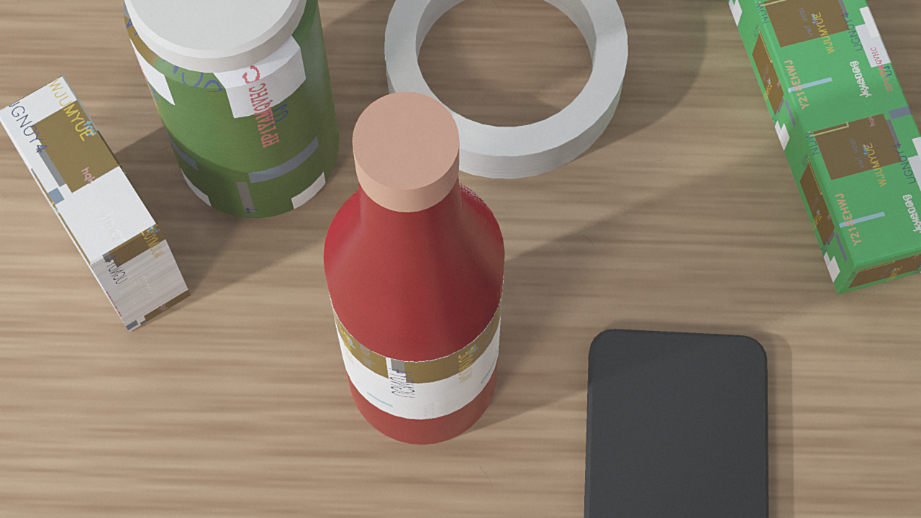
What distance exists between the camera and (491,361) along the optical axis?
2.110 feet

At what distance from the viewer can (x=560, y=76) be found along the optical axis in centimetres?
75.2

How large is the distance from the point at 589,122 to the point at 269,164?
136mm

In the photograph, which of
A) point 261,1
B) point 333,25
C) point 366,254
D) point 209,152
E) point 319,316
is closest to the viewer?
point 366,254

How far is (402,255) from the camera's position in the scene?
0.532 m

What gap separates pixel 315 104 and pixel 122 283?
0.101 m

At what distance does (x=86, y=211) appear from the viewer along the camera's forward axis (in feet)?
2.107

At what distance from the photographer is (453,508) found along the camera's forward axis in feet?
2.255

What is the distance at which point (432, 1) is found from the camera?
741 mm

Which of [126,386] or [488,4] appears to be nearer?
[126,386]

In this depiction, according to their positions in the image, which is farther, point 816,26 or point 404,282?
point 816,26

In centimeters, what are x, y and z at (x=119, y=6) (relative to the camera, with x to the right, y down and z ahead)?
(-14.9, -11.0, 76.3)

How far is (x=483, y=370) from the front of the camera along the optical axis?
2.096ft

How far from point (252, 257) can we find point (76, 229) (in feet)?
0.329

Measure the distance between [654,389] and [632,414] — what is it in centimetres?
1.4

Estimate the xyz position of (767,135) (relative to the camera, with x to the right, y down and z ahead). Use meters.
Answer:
(0.130, -0.052, 0.742)

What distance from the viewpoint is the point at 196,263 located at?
722mm
